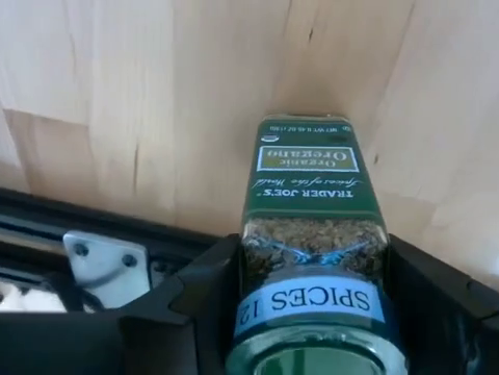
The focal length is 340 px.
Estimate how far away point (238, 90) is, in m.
0.156
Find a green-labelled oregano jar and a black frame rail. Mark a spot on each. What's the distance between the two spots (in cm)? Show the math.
Green-labelled oregano jar: at (310, 223), depth ≈ 9.2 cm
Black frame rail: at (28, 213), depth ≈ 20.4 cm
Gap in the image plane ≈ 15.8 cm
Depth gap = 20.4 - 9.2 = 11.2 cm
Distance = √(gap in the image plane² + depth gap²) = √(15.8² + 11.2²) = 19.4 cm
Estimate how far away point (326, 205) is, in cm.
9.7
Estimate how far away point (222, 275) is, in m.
0.076
